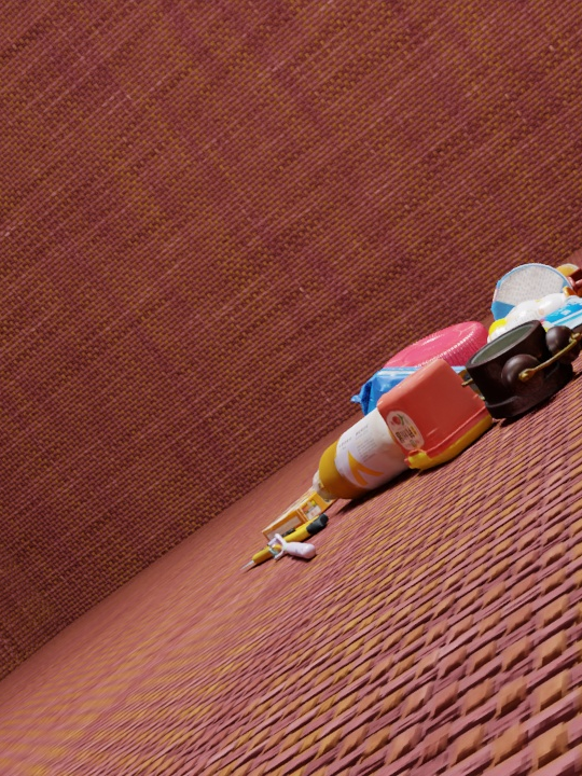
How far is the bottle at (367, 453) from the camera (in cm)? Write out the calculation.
Edge pixels: (313, 488), (392, 437)
True size ≈ 9.7 cm
Apparent size = √((392 - 313)² + (488 - 437)²) = 94 px
Focal length ≈ 990 px
Distance = focal length × true size / apparent size = 990 × 9.7 / 94 = 102.2 cm
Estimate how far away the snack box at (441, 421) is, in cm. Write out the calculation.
Edge pixels: (396, 443), (471, 389)
True size ≈ 8.5 cm
Apparent size = √((471 - 396)² + (443 - 389)²) = 92 px
Distance = focal length × true size / apparent size = 990 × 8.5 / 92 = 91.5 cm
